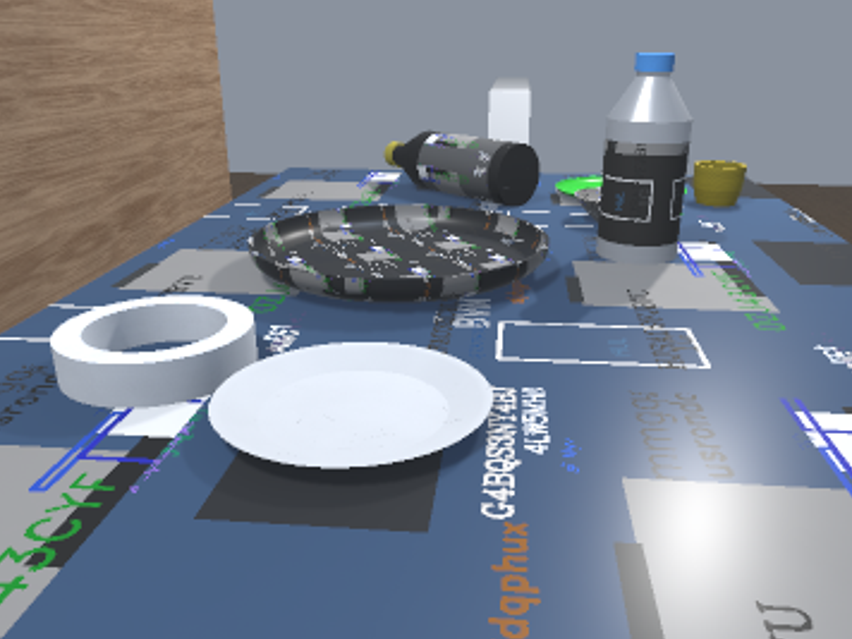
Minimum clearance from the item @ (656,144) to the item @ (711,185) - 195 mm
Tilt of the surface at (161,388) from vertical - 0°
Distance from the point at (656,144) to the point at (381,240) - 240 mm
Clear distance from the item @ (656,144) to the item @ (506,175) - 164 mm
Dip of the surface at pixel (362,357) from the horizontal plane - 22°
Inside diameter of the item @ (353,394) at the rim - 131 mm
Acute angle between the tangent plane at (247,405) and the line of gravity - 68°
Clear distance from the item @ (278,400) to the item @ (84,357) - 7 mm
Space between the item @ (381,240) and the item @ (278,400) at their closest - 70 mm
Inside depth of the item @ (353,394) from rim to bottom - 8 mm
